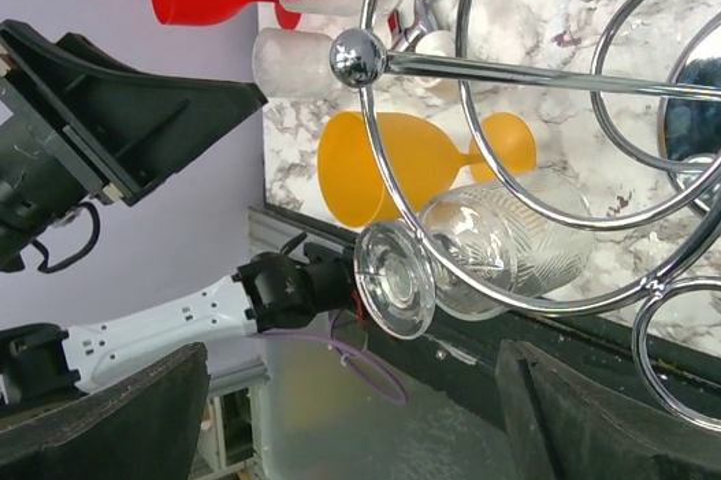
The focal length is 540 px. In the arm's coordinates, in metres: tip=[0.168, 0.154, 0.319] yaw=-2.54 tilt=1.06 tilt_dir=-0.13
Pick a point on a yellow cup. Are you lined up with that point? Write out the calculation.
Yellow cup: pixel (424, 159)
Going straight down, the gripper lands at: (530, 300)
Gap right in the picture ~ -0.177 m
Gap up in the picture ~ 0.045 m
Picture right, in the arm's axes = (cos(yaw), sin(yaw)) = (cos(-2.54), sin(-2.54)) = (-0.824, -0.566)
Picture up, in the arm's axes = (-sin(yaw), cos(yaw)) = (0.566, -0.824)
Move = gap right * picture right + gap up * picture up = -0.177 * (-0.824, -0.566) + 0.045 * (0.566, -0.824) = (0.171, 0.063) m
Goal = tip + move = (0.168, 0.154) + (0.171, 0.063) = (0.339, 0.217) m
Distance to move = sqrt(0.171**2 + 0.063**2) = 0.182 m
Lined up (within 0.02 m)? 0.182 >= 0.02, so no
